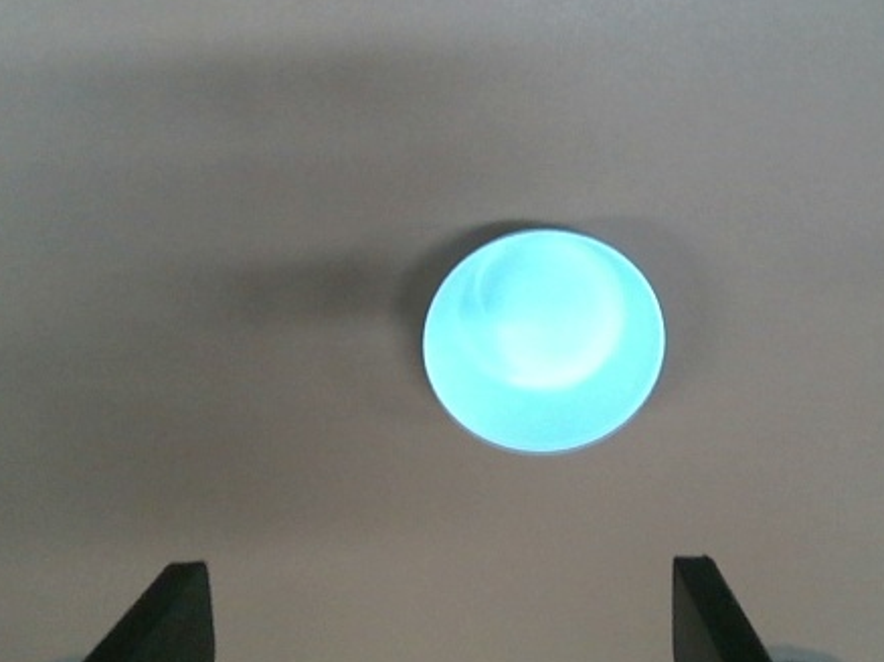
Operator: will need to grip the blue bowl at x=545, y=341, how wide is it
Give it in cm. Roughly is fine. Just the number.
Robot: 12
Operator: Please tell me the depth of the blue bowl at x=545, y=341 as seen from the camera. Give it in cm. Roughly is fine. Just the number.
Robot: 43
